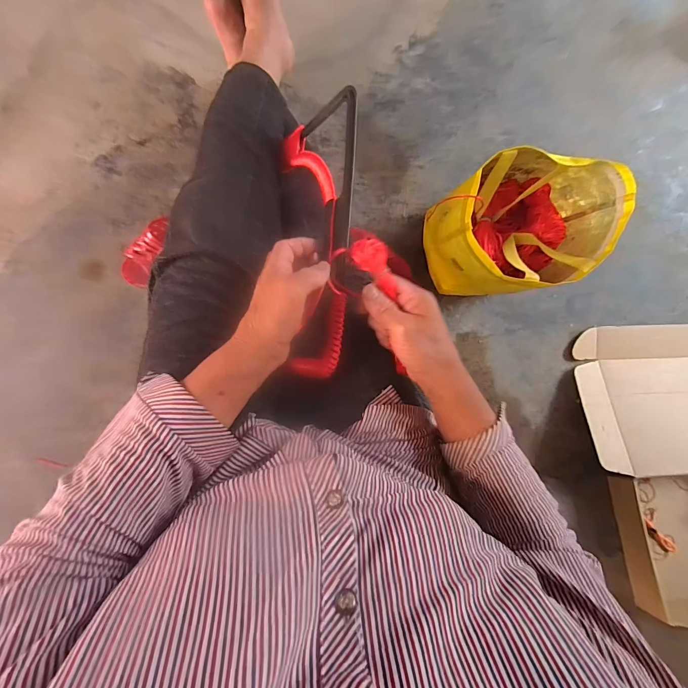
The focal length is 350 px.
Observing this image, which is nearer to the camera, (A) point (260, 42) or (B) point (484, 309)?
(A) point (260, 42)

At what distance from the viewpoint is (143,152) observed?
2.320 feet

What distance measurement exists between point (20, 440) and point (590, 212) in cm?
121.2

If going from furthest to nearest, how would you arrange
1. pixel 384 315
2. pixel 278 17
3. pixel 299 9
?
pixel 299 9, pixel 278 17, pixel 384 315

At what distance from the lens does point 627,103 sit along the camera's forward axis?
0.81 meters

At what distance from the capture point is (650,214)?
30.92 inches

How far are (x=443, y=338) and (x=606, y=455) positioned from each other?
64.3 centimetres

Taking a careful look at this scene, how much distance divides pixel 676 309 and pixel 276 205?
912 mm

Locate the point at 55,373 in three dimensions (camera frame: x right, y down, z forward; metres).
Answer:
(-0.606, 0.061, 0.736)

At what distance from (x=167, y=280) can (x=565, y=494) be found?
0.89 m

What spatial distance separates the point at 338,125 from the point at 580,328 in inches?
28.03

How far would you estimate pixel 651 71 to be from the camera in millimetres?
801

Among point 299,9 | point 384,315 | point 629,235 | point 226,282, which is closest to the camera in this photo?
point 384,315

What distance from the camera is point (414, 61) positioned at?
0.73 m

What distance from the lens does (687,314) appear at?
0.78m

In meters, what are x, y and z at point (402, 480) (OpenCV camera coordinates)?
(0.061, 0.141, 0.362)

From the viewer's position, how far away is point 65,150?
715 mm

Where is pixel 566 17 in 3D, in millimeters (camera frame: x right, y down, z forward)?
(481, -705, 758)

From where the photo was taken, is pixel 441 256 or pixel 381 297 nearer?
pixel 381 297

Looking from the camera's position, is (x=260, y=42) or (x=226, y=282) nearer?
(x=226, y=282)

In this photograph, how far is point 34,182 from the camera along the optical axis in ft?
2.30

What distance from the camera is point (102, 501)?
0.861 feet

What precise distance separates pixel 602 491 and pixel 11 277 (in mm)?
1321
